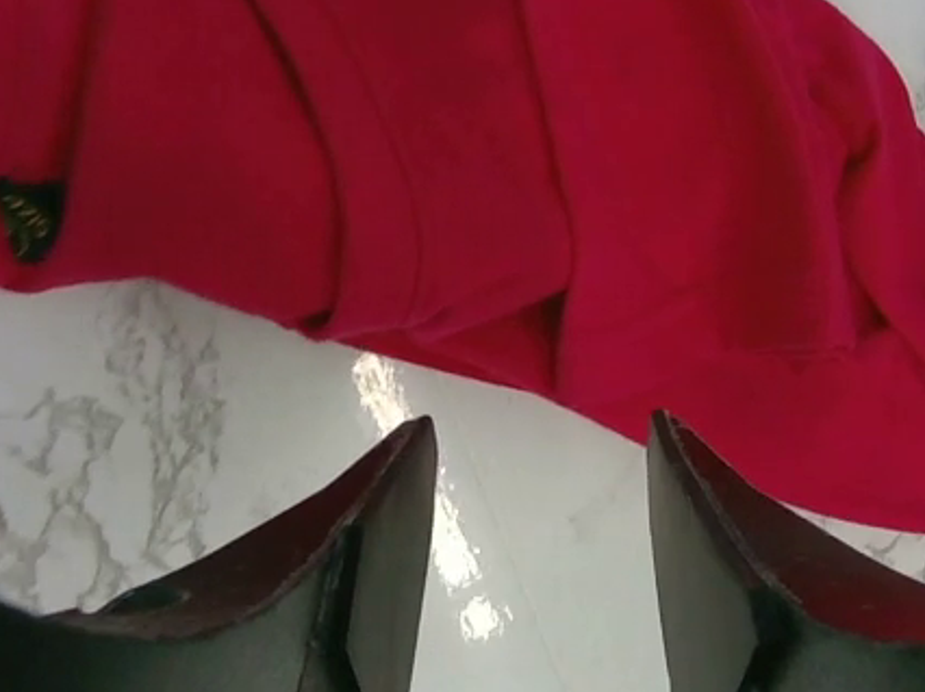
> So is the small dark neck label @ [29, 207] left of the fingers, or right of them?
Left.
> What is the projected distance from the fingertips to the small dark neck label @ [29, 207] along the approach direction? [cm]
Around 3.5 cm.
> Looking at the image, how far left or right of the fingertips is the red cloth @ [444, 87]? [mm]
Left by 21 mm.
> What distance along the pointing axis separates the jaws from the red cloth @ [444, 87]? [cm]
Around 8.1 cm.
